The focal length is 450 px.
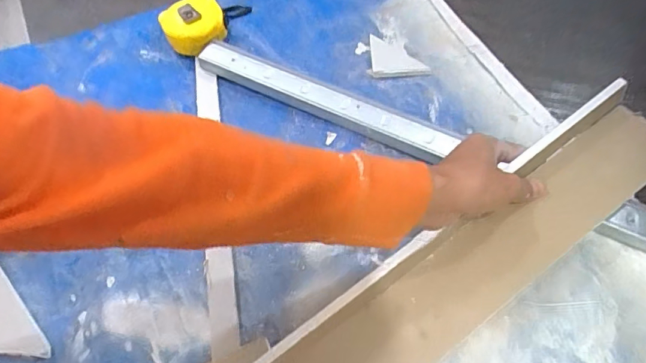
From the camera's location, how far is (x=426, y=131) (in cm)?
49.5

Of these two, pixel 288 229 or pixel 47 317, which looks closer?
pixel 288 229

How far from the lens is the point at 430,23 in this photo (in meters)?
0.61

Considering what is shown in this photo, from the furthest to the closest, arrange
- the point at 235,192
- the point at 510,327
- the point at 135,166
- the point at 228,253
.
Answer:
the point at 228,253 > the point at 510,327 > the point at 235,192 > the point at 135,166

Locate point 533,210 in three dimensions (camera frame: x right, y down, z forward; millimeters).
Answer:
(197, 27, 425)

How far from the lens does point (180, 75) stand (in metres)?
0.60

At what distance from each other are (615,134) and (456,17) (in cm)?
24.8

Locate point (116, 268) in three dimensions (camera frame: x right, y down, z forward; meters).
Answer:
(-0.207, 0.088, 0.456)

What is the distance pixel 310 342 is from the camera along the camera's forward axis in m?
0.38

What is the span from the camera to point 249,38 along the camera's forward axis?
24.25 inches

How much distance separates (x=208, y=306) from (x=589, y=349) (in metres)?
0.35

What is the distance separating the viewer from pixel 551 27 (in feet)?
1.96

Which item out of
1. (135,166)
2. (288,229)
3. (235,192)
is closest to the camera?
(135,166)

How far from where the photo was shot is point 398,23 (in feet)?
2.04

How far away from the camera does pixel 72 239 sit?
0.26m

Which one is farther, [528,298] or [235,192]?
[528,298]

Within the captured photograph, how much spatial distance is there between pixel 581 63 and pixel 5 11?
2.712 feet

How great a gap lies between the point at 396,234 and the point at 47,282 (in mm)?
358

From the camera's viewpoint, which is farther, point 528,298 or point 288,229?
point 528,298

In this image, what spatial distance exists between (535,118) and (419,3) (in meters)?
0.23

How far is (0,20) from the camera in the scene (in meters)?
0.70

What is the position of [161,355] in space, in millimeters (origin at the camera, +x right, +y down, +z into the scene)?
(-146, 158, 412)

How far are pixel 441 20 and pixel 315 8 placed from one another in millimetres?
178
